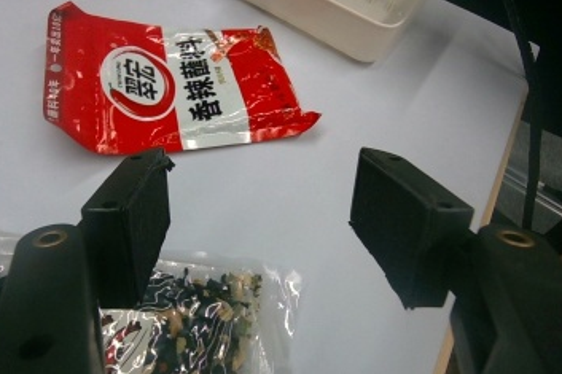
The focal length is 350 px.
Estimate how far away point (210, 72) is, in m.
0.319
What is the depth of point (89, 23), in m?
0.312
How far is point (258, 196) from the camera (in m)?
0.269
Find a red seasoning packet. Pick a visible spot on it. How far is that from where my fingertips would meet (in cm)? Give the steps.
Where the fingertips would meet: at (255, 174), depth ≈ 10.8 cm
Red seasoning packet: at (150, 86), depth ≈ 30.5 cm
Forward = object depth - fingertip depth = 30.5 - 10.8 = 19.7 cm
Right of the fingertips ≈ -8.4 cm
Down from the fingertips ≈ -8.6 cm
Distance = √(forward² + right² + down²) = √(19.7² + (-8.4)² + (-8.6)²) = 23.1 cm
